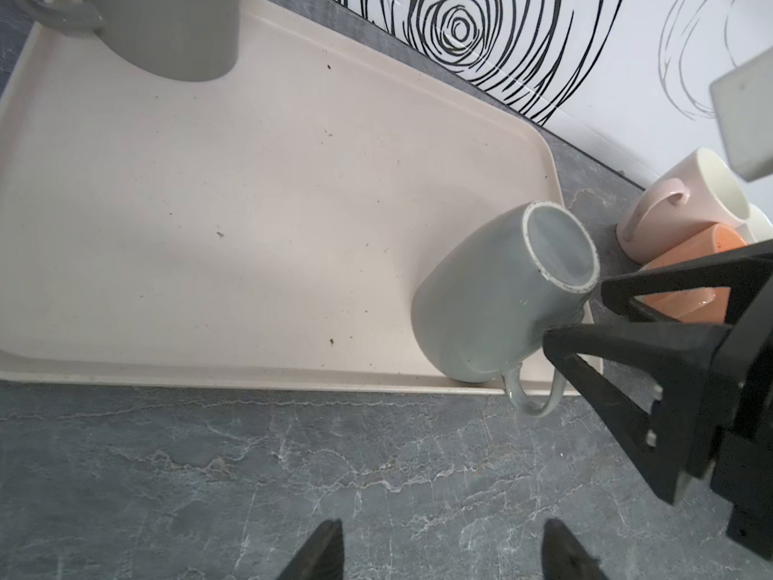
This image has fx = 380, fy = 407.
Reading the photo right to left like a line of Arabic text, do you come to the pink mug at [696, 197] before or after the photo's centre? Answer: before
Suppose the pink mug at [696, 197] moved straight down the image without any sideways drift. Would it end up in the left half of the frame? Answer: no
